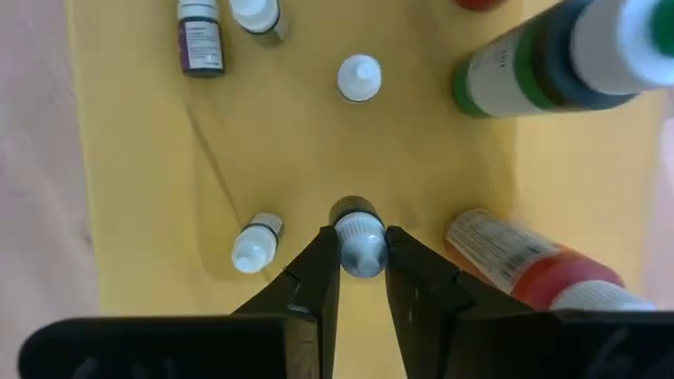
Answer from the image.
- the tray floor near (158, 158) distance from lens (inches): 6.9
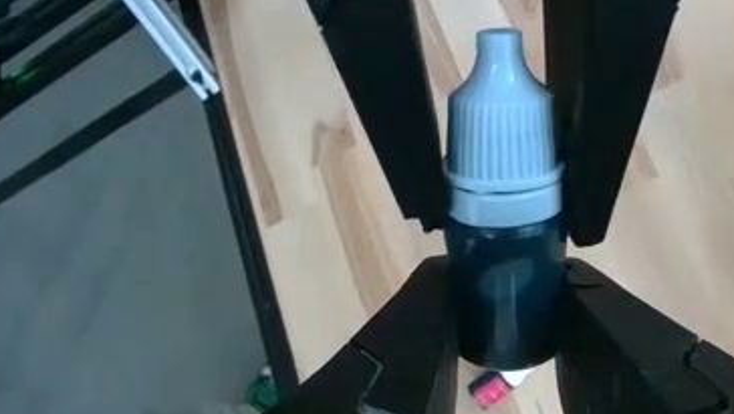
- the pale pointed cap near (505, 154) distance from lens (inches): 3.3
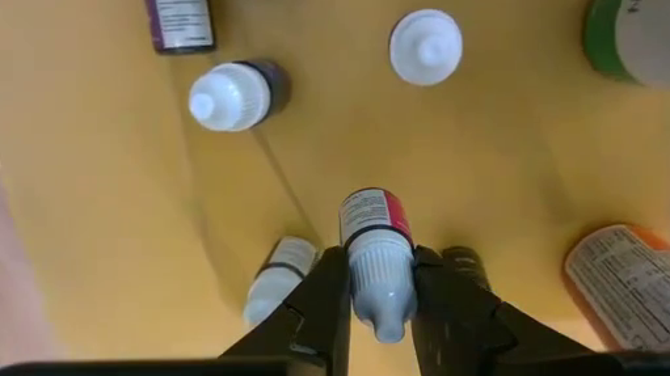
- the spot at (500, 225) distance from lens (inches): 5.8
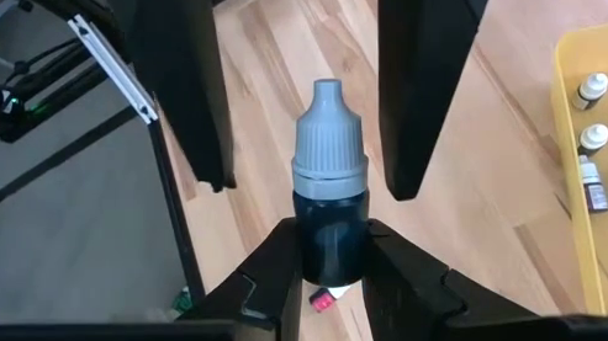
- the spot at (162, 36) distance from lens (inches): 2.7
